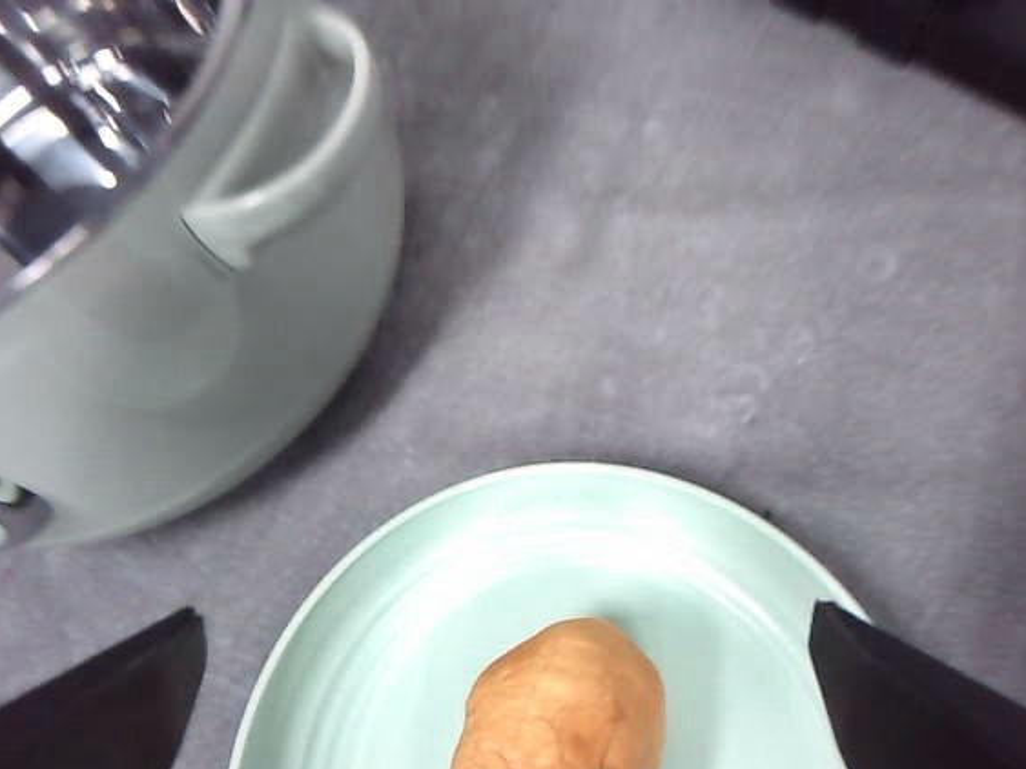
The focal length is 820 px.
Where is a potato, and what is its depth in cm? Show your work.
Position in the image: (554, 766)
Edges: (462, 738), (656, 768)
Apparent size = √((656 − 462)² + (768 − 738)²) = 196 px
Physical size ≈ 5.3 cm
Depth = focal length × physical size ÷ apparent size = 820 × 5.3 ÷ 196 = 22.2 cm
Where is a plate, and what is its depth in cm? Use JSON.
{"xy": [348, 737], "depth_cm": 26.6}
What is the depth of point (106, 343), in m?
0.22
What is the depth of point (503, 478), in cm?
26.9
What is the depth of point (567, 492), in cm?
27.0
